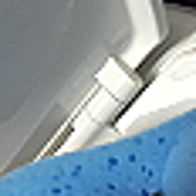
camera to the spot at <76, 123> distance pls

8.5 inches.

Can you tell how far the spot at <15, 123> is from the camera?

8.1 inches.

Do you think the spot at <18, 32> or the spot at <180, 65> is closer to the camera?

The spot at <18, 32>.

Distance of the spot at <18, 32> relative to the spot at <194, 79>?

4.3 inches.

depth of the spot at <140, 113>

8.2 inches.

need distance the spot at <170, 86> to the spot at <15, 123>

4.2 inches.

